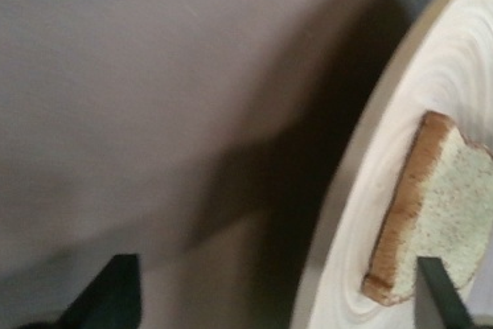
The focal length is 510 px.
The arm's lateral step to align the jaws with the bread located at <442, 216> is 7.9 cm right.
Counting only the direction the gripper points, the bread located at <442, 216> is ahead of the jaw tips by 10.3 cm.
